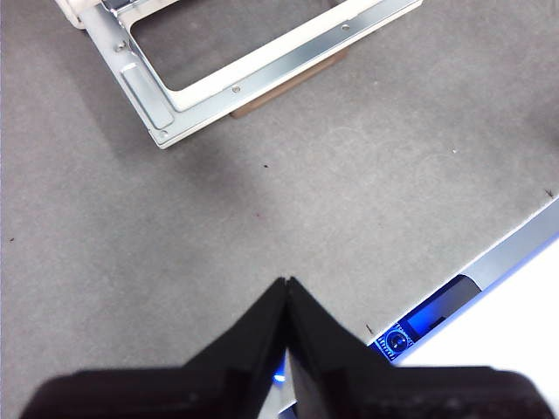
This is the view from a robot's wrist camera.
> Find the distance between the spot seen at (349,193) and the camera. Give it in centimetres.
37.7 centimetres.
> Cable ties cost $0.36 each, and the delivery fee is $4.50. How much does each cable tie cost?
$0.36 each
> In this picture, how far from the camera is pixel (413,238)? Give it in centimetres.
36.6 centimetres.
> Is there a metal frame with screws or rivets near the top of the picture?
Yes, there is.
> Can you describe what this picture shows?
It shows a grey, speckled flat surface with part of a metal and off-white frame at the top, a dark gripper-like shape at the bottom, and a bright white area with blue parts at the lower right.
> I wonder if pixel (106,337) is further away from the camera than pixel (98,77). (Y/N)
N.
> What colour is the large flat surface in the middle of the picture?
It is grey.
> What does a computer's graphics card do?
It produces the images that are shown on the screen.
